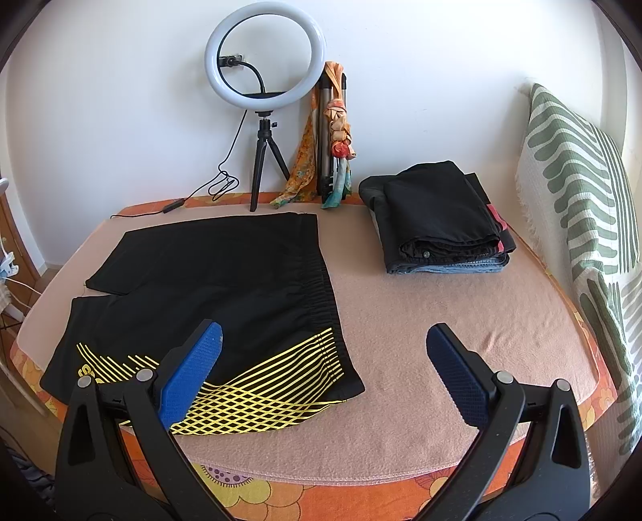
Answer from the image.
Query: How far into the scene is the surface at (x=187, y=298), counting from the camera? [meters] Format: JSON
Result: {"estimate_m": 0.299}
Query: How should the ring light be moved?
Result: Gently by its stand, minding the cable
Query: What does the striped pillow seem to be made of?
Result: Woven fabric
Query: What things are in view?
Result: Black shorts, folded clothes, ring light, pillow, table
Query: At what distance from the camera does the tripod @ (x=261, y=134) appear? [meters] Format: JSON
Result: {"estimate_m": 0.491}
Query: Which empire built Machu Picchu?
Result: The Inca Empire
